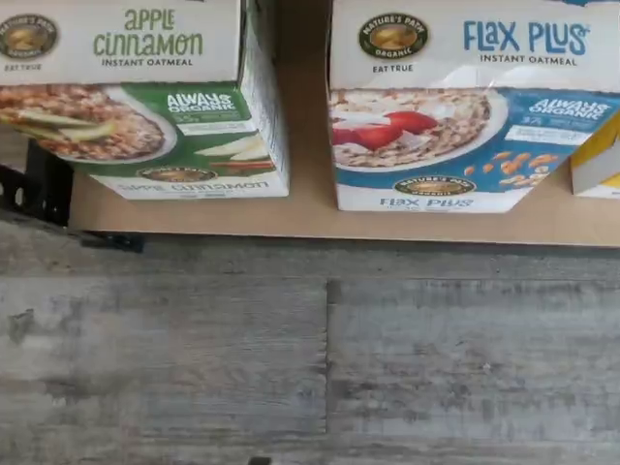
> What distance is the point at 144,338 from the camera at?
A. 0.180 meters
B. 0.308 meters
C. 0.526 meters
C
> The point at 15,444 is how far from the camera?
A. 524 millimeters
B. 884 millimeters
A
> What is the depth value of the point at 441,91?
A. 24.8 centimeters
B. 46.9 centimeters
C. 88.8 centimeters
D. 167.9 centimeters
A
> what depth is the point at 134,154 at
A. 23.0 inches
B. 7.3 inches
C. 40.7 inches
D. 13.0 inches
D
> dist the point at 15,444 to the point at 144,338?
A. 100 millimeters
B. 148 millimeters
B
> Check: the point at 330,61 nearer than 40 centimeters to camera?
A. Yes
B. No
A
